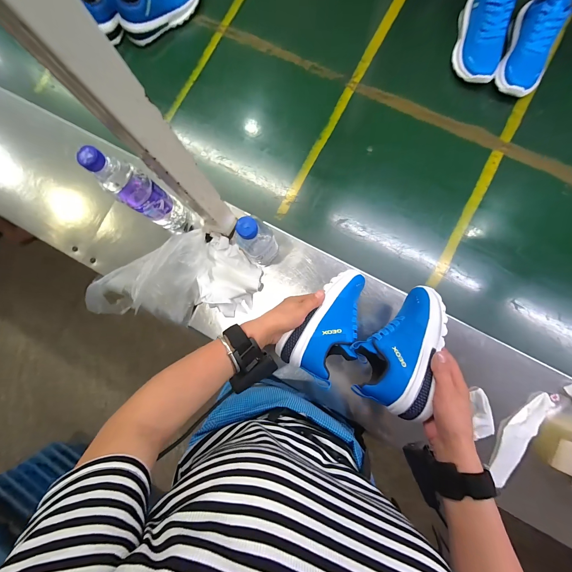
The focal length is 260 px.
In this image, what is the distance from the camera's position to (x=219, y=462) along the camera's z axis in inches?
9.05

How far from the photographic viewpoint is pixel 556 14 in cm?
49.2

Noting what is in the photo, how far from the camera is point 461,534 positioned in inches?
10.99

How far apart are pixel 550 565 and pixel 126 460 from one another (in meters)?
1.952

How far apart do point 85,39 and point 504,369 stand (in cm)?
69.7

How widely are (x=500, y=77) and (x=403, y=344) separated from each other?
0.602 m

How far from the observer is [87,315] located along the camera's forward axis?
4.093 feet

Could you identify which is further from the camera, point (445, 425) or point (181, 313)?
point (181, 313)

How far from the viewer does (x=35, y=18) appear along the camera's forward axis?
0.518 ft

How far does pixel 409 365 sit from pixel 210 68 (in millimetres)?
755

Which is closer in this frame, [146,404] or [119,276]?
[146,404]

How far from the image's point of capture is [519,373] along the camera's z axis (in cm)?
48.0

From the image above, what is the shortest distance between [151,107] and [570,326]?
825 mm

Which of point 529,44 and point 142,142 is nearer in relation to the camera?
point 142,142

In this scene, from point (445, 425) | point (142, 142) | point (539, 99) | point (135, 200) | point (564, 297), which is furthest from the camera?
point (539, 99)

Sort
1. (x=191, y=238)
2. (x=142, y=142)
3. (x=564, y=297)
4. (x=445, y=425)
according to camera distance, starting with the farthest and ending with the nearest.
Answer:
(x=564, y=297)
(x=191, y=238)
(x=445, y=425)
(x=142, y=142)

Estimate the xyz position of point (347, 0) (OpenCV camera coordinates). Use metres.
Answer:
(0.186, -0.866, 0.823)

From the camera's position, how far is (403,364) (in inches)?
14.26

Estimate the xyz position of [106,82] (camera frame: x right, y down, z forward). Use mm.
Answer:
(-138, -156, 206)

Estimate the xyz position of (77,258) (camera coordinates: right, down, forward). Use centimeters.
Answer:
(-45.5, -5.9, 57.5)

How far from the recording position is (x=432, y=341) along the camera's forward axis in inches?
14.57

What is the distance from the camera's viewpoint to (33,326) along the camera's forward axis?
117.8 centimetres

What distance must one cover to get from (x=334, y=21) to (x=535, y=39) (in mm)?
596
